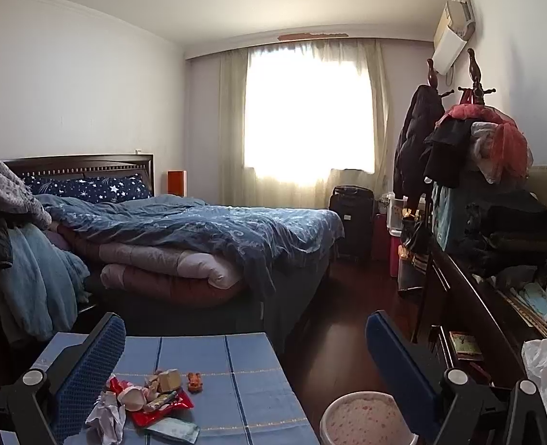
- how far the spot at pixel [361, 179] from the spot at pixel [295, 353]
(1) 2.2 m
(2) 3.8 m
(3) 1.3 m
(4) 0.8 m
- (1) 2.2 m
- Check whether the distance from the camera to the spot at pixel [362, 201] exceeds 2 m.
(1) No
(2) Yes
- (2) Yes
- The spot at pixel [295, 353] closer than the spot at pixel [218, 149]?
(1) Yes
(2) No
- (1) Yes
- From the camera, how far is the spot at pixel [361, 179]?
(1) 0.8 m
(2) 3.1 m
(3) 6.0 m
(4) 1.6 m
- (2) 3.1 m
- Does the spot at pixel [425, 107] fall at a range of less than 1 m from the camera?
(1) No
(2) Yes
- (1) No
